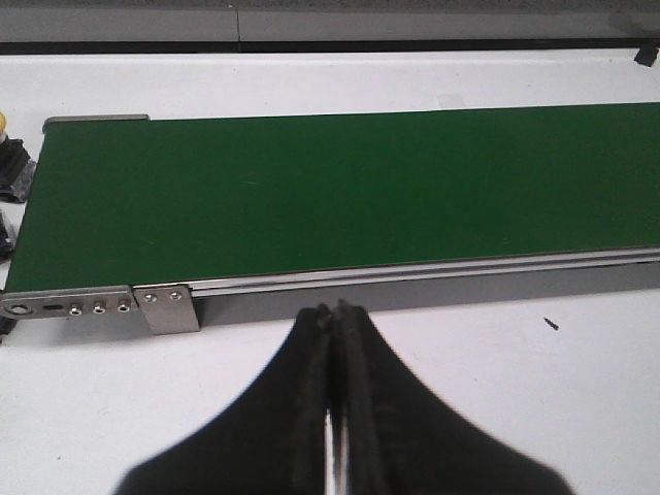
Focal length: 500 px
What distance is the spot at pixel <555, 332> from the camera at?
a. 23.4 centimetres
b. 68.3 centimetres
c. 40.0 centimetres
c
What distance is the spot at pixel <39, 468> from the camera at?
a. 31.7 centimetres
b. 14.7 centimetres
a
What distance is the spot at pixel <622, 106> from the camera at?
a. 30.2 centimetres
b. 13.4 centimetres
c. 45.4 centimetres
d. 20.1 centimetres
c
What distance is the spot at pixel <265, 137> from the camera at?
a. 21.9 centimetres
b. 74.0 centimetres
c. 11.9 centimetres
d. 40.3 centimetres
d
